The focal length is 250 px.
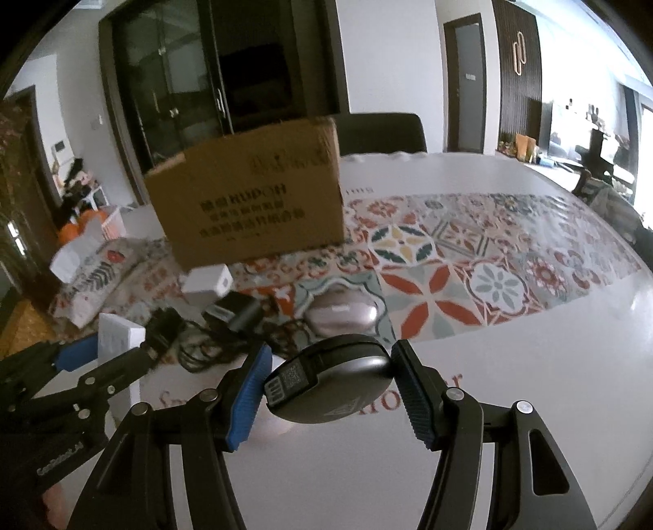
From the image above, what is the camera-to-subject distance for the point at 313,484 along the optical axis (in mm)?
128

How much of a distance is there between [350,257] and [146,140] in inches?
71.82

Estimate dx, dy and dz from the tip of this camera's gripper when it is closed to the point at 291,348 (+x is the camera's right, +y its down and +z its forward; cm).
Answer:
(-3.5, 2.3, 8.5)

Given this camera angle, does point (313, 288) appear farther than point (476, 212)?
No

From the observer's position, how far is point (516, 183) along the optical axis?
450 millimetres

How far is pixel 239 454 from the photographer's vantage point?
0.146 meters

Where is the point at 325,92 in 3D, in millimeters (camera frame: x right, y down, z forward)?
(-32, -1196, 1269)

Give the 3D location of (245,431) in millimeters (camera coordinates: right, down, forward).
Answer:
(-29, 52, 72)

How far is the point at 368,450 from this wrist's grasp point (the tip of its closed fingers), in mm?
86

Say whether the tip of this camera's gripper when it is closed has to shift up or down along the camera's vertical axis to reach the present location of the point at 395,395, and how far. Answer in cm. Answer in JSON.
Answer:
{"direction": "down", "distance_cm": 5.1}

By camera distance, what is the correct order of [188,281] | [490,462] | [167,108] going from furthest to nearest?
[167,108] → [188,281] → [490,462]

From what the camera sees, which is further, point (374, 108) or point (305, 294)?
point (374, 108)

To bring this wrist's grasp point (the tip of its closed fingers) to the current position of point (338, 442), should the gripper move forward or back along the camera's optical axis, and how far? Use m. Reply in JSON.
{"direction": "forward", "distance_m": 0.021}

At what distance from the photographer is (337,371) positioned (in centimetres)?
8.9

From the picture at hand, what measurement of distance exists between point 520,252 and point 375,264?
0.685 ft

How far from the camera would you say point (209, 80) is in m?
1.013

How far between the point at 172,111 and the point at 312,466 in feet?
6.094

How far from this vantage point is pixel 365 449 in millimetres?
144

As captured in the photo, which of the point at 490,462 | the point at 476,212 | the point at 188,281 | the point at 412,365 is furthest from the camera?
the point at 476,212

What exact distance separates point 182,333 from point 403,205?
36.5cm

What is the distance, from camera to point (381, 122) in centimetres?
72.4

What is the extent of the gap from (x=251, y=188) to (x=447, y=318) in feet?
0.774

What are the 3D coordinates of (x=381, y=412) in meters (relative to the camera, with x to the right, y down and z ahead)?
(0.037, 0.096, 0.164)

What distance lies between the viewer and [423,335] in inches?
8.20

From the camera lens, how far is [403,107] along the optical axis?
1.173m

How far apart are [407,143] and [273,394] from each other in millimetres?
869
